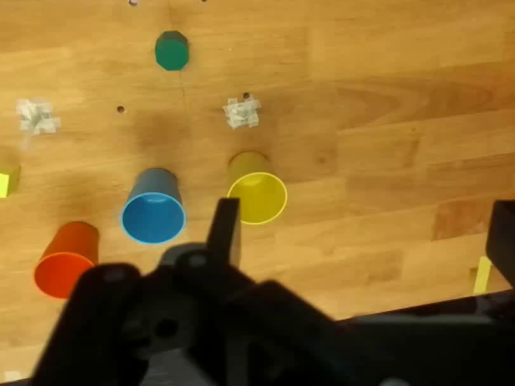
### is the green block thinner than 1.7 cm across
no

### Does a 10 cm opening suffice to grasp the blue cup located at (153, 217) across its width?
yes

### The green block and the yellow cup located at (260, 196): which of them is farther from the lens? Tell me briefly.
The yellow cup is further.

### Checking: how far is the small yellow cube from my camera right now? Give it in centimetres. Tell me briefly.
Roughly 57.2 cm from the viewpoint.

